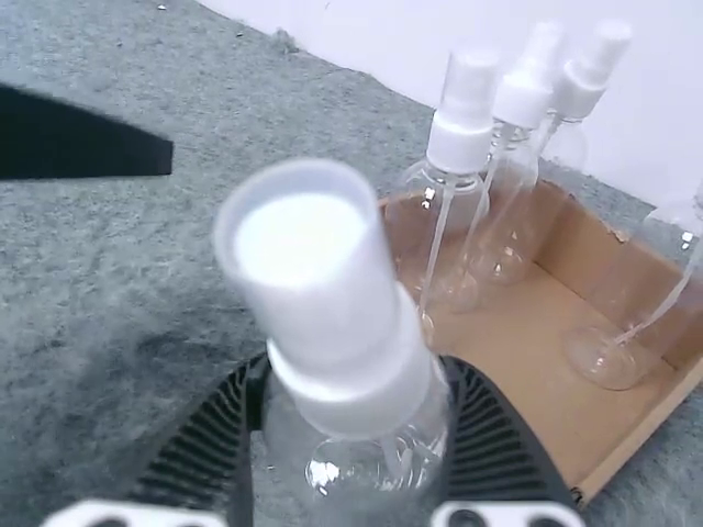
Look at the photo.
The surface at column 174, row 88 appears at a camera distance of 374 millimetres.
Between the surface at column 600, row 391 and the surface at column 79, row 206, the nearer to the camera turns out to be the surface at column 600, row 391.
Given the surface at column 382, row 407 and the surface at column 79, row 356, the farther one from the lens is the surface at column 79, row 356.
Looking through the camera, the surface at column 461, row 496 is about 82 millimetres away.
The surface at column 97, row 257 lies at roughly 240 millimetres from the camera.
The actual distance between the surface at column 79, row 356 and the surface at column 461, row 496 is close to 174 millimetres.
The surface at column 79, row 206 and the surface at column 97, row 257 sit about 42 millimetres from each other.
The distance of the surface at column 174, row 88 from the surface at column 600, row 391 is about 342 millimetres.
